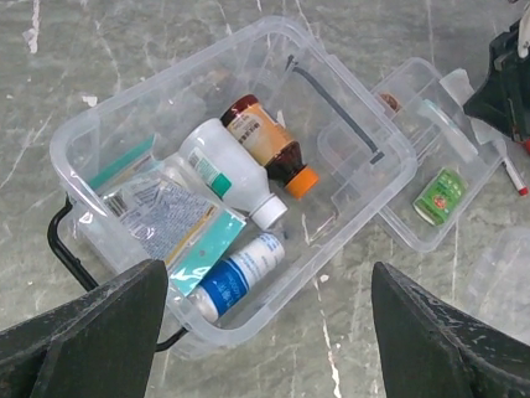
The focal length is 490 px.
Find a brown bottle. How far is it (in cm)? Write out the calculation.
Pixel: (268, 141)
Edge pixels: (234, 103), (309, 189)
Size in pixels = √((309 - 234)² + (189 - 103)²) = 114 px
True size ≈ 10.0 cm
Distance = focal length × true size / size in pixels = 490 × 10.0 / 114 = 43.0 cm
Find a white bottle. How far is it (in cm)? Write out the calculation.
Pixel: (234, 176)
Edge pixels: (194, 132), (275, 220)
Size in pixels = √((275 - 194)² + (220 - 132)²) = 120 px
True size ≈ 9.9 cm
Distance = focal length × true size / size in pixels = 490 × 9.9 / 120 = 40.4 cm
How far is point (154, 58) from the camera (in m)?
0.465
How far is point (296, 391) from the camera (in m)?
0.392
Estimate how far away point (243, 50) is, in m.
0.365
